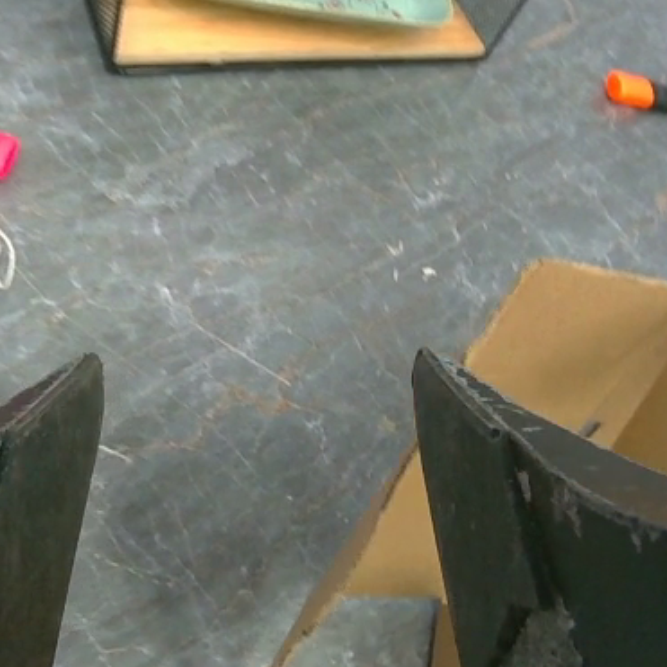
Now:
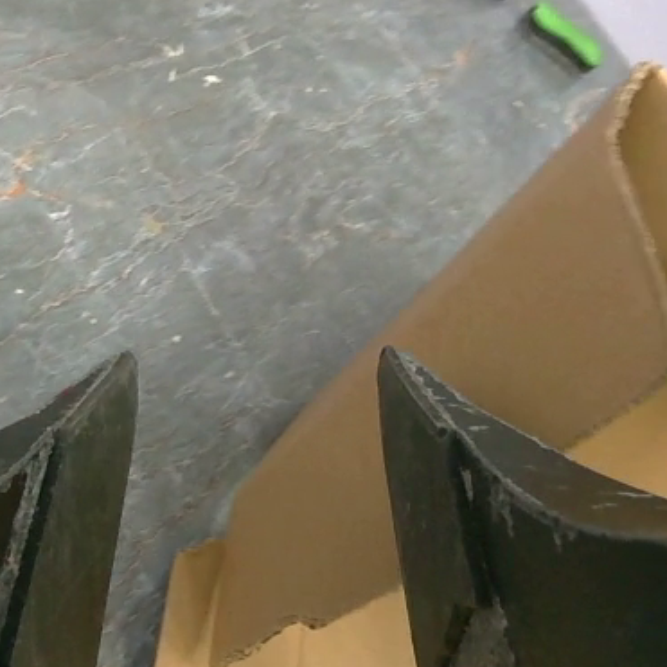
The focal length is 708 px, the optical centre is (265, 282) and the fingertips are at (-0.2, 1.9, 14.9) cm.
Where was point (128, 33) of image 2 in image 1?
[357, 238]
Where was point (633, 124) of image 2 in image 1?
out of view
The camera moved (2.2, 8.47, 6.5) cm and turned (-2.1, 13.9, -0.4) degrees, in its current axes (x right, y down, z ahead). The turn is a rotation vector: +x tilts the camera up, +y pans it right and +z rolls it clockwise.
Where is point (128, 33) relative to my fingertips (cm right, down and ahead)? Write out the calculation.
In image 1: (357, 238)
Lens distortion: small
Without the rotation = (357, 238) rotated by (2.1, -13.9, 0.4) degrees = (185, 212)
Parallax in y = 212 - 33 = 179 px
Pixels from centre = 212 - 282 = -70 px
Depth = (focal length · move down - pixels from centre · move ahead) / parallax = (708 · 8.47 - (-70) · 6.5) / 179 = (5996.76 - (-455)) / 179 = 6451.76 / 179 = 36.0 cm
Right of the camera = (x - centre x) · depth / focal length = (128 - 265) · 36.0 / 708 = -7.0 cm
Down from the camera = (y - centre y) · depth / focal length = (33 - 282) · 36.0 / 708 = -12.7 cm
Offset = (right, down, depth) - fingertips = (-7.0, -12.7, 36.0) - (-0.2, 1.9, 14.9) = (-6.8, -14.6, 21.1) cm
Between the fingers? no
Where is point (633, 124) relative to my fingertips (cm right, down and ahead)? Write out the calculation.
In image 1: out of view, so can't triangulate
Depth ≈ 17.4 cm
Right of the camera ≈ 9.2 cm
Down from the camera ≈ -3.9 cm
Offset = (right, down, depth) - fingertips = (9.2, -3.9, 17.4) - (-0.2, 1.9, 14.9) = (9.4, -5.8, 2.5) cm
Between the fingers? no
